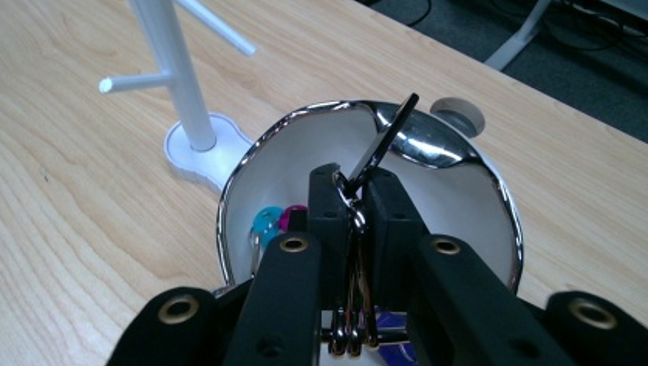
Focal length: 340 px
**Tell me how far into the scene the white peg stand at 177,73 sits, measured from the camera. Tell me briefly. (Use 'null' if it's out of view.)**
Around 193 mm.

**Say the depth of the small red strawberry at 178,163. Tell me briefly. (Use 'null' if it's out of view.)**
null

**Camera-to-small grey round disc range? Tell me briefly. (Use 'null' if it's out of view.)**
Looks like 318 mm.

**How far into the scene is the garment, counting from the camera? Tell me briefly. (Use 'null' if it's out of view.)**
null

